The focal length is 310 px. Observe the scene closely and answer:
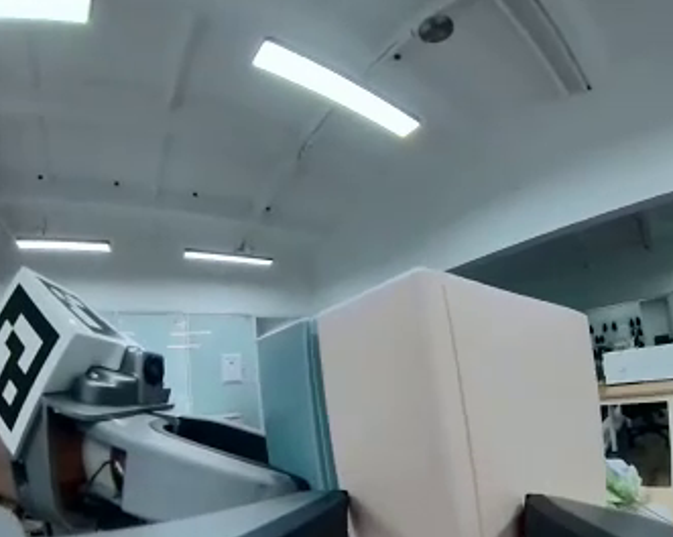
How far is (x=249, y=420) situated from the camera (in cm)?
474.5

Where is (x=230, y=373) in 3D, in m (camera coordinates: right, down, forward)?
(-1.770, 1.607, 4.904)

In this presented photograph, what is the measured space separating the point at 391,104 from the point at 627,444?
11.965 ft

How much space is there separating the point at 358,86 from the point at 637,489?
7.502 feet

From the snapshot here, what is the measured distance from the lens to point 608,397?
4.074 feet

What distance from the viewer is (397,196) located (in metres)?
4.086

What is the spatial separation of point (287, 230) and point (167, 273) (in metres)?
2.022

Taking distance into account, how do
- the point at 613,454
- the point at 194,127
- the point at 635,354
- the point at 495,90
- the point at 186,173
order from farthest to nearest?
the point at 186,173 > the point at 194,127 > the point at 495,90 > the point at 613,454 > the point at 635,354

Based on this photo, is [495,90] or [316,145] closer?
[495,90]

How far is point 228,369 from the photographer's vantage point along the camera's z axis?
4915 mm

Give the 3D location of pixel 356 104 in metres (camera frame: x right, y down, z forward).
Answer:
(0.091, -1.102, 2.070)

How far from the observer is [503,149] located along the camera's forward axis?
2.799 m

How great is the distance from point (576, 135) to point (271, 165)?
333.8cm

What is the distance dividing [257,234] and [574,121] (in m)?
4.629

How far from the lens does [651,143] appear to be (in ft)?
5.221

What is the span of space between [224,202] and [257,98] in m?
1.896

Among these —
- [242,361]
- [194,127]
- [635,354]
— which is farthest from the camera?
[242,361]

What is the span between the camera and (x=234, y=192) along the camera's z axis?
4.431 meters

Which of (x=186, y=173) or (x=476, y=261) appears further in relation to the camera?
(x=186, y=173)

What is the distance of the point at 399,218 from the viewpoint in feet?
13.192

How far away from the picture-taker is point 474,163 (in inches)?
121.23

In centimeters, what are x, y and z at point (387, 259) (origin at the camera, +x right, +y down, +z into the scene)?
(66.8, -13.3, 415.4)
